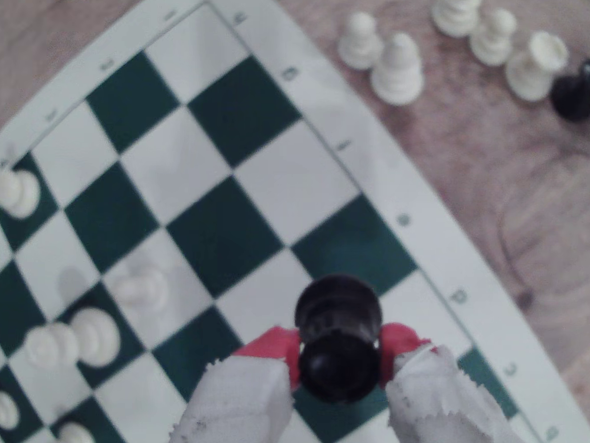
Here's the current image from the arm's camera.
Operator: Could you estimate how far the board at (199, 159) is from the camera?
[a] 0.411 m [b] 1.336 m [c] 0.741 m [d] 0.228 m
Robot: [d] 0.228 m
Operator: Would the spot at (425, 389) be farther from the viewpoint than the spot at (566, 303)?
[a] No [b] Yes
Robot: [a] No
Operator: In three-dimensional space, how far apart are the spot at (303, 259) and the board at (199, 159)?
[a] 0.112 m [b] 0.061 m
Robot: [b] 0.061 m
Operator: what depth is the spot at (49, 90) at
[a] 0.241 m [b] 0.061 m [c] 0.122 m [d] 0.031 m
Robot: [a] 0.241 m
